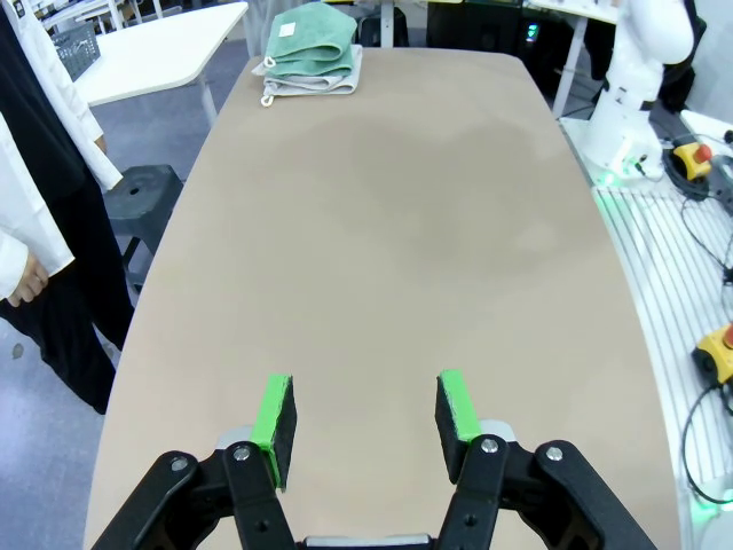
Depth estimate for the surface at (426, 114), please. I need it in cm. approximately 64.8 cm
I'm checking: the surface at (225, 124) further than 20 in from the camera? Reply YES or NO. YES
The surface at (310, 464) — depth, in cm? approximately 34.7 cm
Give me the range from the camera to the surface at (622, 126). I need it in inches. approximately 26.7 in
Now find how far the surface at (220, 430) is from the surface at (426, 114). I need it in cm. approximately 56.2 cm
